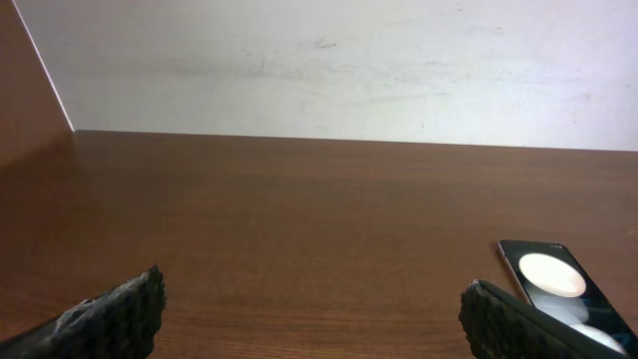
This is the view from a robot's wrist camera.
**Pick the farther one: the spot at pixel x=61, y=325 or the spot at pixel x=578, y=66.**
The spot at pixel x=578, y=66.

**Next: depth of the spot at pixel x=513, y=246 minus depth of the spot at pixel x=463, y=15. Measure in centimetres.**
-17.4 centimeters.

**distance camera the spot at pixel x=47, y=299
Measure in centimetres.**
30.2 centimeters.

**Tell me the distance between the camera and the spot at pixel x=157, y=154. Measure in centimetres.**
57.2 centimeters.

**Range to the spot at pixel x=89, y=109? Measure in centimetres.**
63.5 centimeters.

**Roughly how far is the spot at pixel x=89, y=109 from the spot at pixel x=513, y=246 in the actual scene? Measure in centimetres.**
75.9 centimeters.

